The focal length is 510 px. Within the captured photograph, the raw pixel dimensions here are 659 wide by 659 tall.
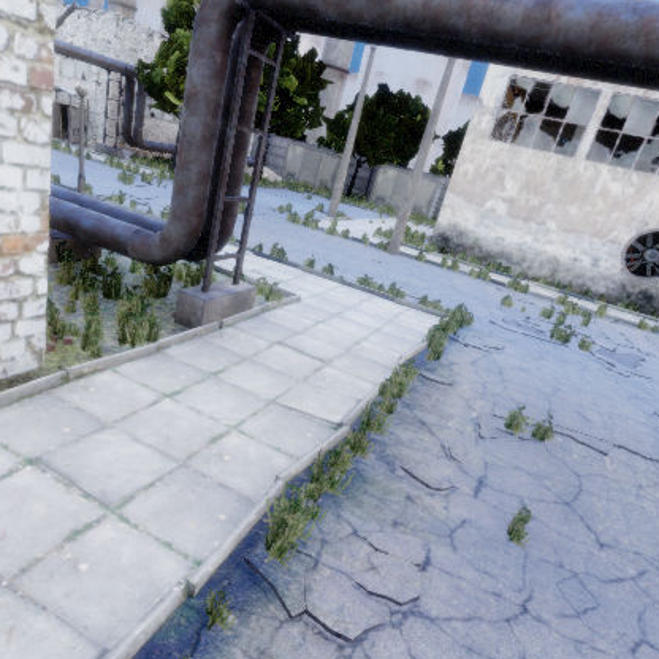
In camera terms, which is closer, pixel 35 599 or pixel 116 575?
pixel 35 599

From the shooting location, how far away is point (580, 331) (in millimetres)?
16761

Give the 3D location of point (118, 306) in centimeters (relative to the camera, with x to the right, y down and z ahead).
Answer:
(-376, -38, 877)

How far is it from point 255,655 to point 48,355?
16.2 feet

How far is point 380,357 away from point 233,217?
379 cm

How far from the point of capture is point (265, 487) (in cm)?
509

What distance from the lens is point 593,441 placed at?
8.46m

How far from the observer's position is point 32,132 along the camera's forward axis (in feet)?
16.9

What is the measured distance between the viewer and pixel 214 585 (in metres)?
3.76

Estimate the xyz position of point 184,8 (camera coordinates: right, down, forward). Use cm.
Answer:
(-779, -1679, 2791)

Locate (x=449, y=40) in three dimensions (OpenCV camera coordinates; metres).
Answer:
(1.58, -3.88, 7.45)

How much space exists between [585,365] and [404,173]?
3491 centimetres

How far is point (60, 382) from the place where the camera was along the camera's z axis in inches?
232

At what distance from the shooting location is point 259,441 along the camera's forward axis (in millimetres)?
5884

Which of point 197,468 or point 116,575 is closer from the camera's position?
point 116,575

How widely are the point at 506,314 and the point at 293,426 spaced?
11797 millimetres

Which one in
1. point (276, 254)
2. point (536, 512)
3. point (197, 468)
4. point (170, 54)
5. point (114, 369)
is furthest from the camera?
point (170, 54)

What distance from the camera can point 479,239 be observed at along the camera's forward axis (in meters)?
25.4

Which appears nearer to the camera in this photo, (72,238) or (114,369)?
(114,369)

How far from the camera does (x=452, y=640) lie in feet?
12.8

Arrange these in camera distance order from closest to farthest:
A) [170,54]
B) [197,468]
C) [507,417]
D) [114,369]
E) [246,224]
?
1. [197,468]
2. [114,369]
3. [507,417]
4. [246,224]
5. [170,54]

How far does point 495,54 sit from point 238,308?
5533 mm

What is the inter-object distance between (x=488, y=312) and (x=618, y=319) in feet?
24.9
